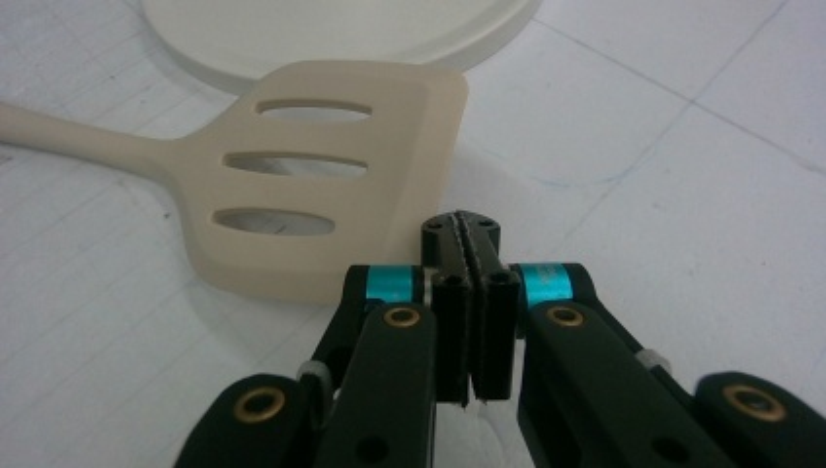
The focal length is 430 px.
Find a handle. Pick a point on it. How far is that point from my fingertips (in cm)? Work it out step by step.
Where the fingertips would meet: at (445, 258), depth: about 11.2 cm
Handle: at (36, 131), depth: about 17.0 cm
Forward = object depth - fingertip depth = 17.0 - 11.2 = 5.8 cm
Right of the fingertips: about -16.1 cm
Down from the fingertips: about -4.8 cm
Distance = sqrt(forward^2 + right^2 + down^2) = sqrt(5.8^2 + (-16.1)^2 + (-4.8)^2) = 17.8 cm
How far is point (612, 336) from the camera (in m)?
0.07
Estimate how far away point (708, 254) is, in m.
0.14
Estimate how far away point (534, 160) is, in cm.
15.8
